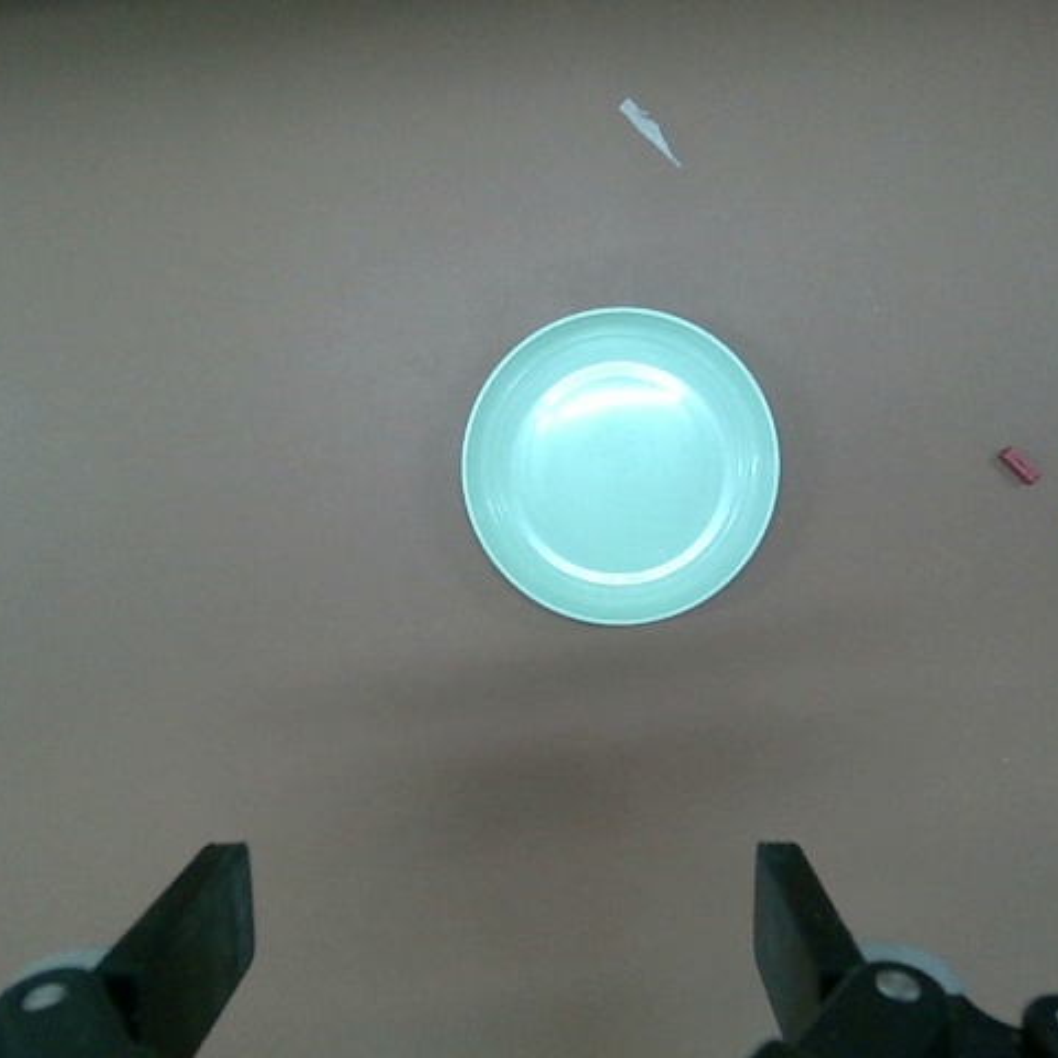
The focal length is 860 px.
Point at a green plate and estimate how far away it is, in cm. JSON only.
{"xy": [620, 463], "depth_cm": 54.9}
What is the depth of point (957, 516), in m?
0.56
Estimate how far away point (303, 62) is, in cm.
54.0
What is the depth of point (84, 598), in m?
0.57
